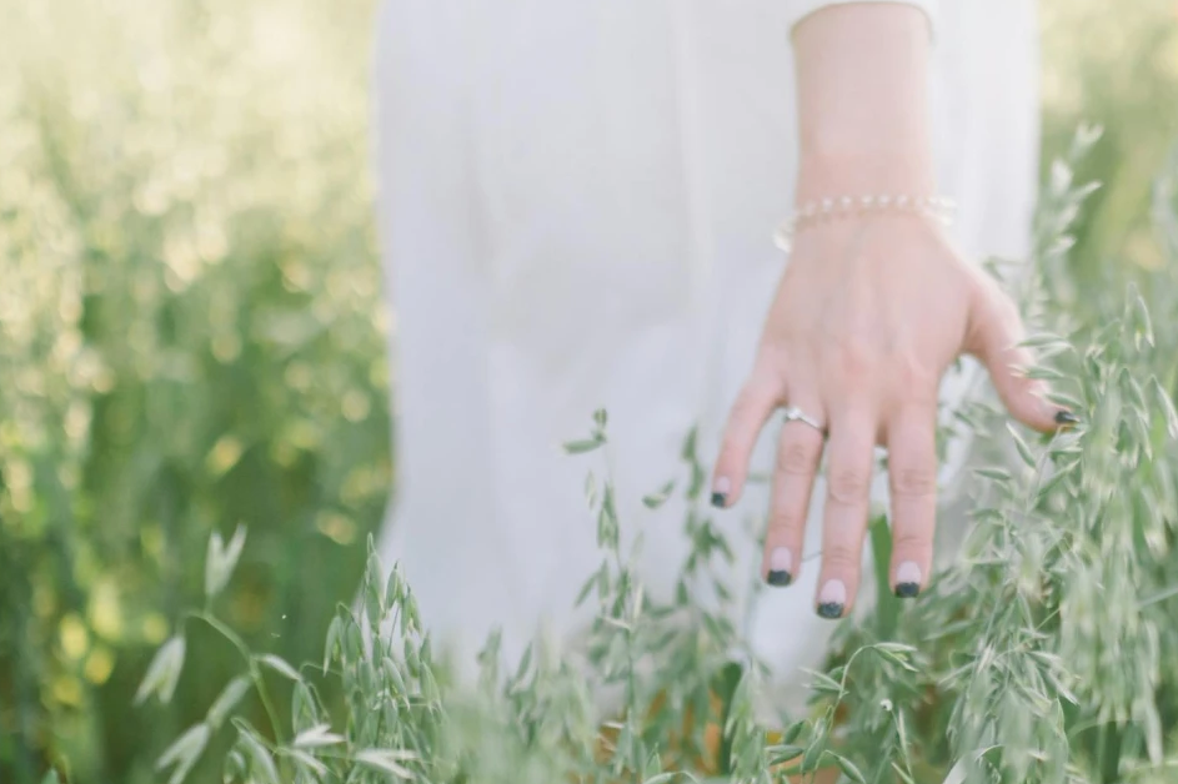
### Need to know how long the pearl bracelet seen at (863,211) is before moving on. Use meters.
Around 0.070 meters long.

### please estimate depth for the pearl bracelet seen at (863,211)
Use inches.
Looks like 32.7 inches.

